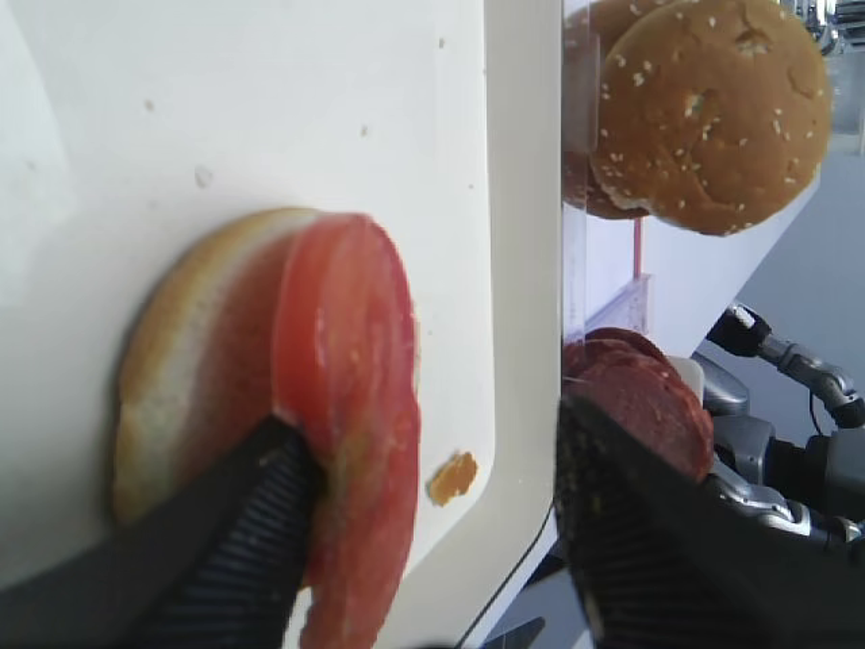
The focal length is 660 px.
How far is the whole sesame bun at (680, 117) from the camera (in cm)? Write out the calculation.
Real size ~ 7.9 cm
Edge pixels: (599, 117), (830, 117)
Size in the image = 830 - 599 = 231 px
Depth = focal length * real size / size in the image = 660 * 7.9 / 231 = 22.6 cm
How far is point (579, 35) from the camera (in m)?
0.221
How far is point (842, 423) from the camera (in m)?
1.114
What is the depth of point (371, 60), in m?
0.173
